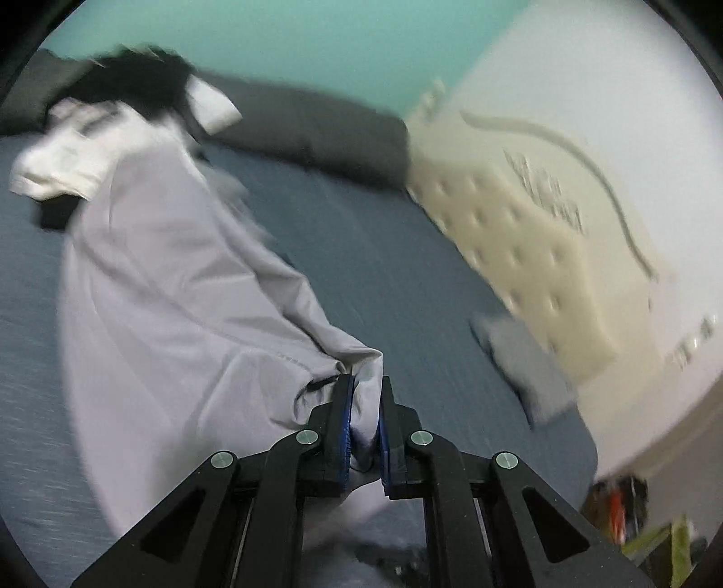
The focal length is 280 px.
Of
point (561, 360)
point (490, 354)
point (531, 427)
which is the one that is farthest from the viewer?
point (561, 360)

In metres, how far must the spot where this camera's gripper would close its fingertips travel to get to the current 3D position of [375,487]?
0.159

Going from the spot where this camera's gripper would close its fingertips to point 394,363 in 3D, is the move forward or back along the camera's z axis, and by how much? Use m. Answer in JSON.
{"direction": "forward", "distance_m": 0.277}

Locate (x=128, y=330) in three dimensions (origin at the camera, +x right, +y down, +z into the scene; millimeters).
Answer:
(-150, 18, 131)

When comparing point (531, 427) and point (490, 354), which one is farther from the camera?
point (490, 354)

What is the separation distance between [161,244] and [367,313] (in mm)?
330

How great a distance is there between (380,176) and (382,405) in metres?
0.945

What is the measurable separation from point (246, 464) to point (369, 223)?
66.2cm

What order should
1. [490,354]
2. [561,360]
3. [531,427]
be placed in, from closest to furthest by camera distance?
[531,427]
[490,354]
[561,360]

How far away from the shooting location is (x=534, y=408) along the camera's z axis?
44.7cm

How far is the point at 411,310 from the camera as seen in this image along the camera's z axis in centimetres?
52.2

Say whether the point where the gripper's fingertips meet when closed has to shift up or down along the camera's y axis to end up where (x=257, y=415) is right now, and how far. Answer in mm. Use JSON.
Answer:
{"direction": "down", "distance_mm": 30}

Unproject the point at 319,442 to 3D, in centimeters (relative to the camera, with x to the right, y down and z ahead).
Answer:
(-1.2, 4.1, 7.4)

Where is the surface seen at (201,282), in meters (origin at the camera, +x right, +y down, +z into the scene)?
(-0.119, -0.015, 0.182)

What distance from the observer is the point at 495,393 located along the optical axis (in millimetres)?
481

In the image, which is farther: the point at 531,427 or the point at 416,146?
the point at 416,146

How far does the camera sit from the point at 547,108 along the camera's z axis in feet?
1.982

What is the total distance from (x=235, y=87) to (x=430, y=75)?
2.898ft

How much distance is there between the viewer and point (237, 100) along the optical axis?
0.531 meters

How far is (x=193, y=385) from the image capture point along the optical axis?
0.140 meters

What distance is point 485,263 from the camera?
844 mm

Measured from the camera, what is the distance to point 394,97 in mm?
970

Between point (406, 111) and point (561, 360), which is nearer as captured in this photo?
point (561, 360)

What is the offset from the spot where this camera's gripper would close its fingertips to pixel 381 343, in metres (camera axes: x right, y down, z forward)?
(0.030, 0.027, 0.292)

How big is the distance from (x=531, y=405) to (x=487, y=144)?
33.28 inches

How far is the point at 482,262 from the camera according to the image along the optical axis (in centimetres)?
85.4

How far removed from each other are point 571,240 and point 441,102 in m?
0.761
